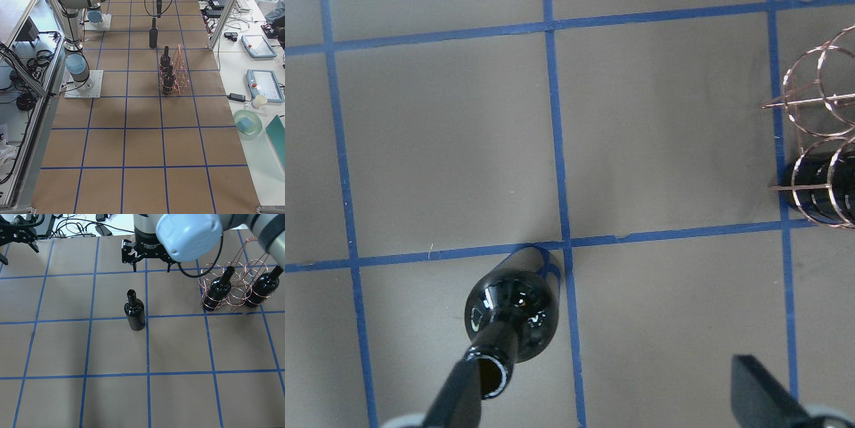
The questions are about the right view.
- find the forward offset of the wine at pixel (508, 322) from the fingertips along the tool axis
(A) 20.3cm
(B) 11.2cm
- (B) 11.2cm
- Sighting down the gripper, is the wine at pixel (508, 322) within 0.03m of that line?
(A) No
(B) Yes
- (A) No
